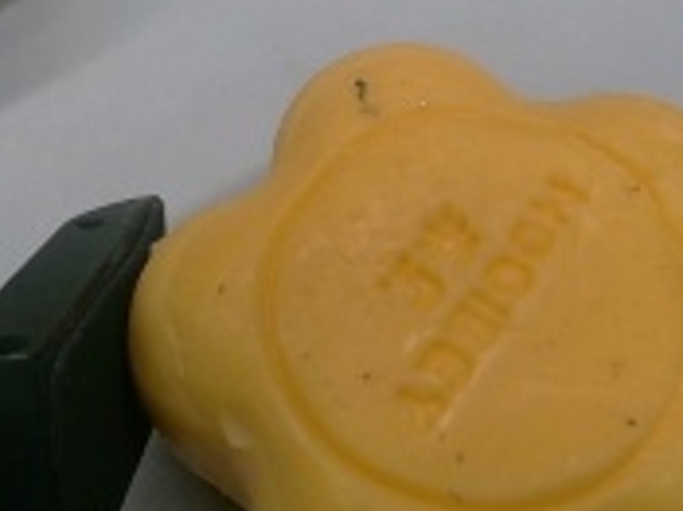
(1) Camera-to-flower-shaped yellow soap at (474,364) range?
Solution: about 0.066 metres
(2) At what distance from the camera does the surface at (583,239) appear?
Solution: about 0.070 metres
(3) depth of the surface at (563,157)
Solution: about 0.072 metres
(4) Let me check the distance from the surface at (384,509) to the flower-shaped yellow soap at (474,364).
Solution: about 0.013 metres
(5) Straight-line distance, the surface at (177,411) to the surface at (122,235)?
Solution: about 0.021 metres
